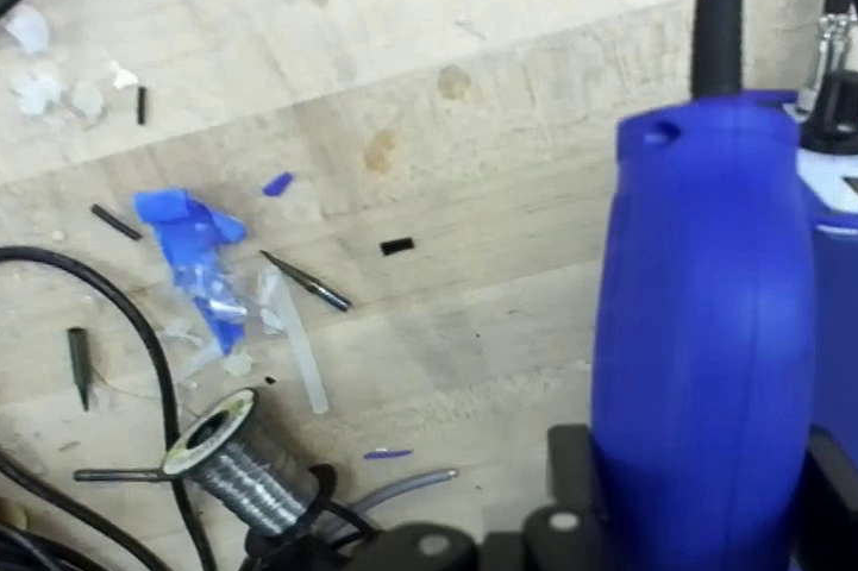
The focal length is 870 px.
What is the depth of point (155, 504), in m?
0.436
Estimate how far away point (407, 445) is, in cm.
42.4
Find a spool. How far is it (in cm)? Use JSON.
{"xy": [229, 456], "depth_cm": 37.0}
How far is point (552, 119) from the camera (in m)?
0.343
